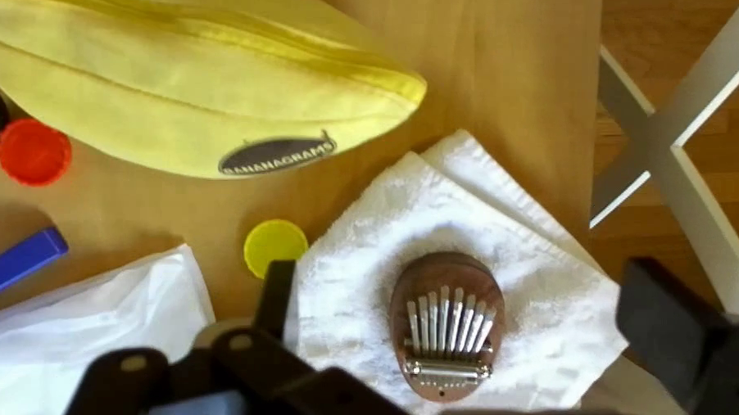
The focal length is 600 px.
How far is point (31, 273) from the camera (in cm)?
29.6
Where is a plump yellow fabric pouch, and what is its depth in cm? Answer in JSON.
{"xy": [182, 60], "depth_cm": 23.4}
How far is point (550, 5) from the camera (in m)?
0.283
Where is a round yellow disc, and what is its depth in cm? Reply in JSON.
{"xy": [274, 248], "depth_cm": 29.6}
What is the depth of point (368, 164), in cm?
29.4
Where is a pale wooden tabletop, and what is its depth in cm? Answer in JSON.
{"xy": [509, 13], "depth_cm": 28.2}
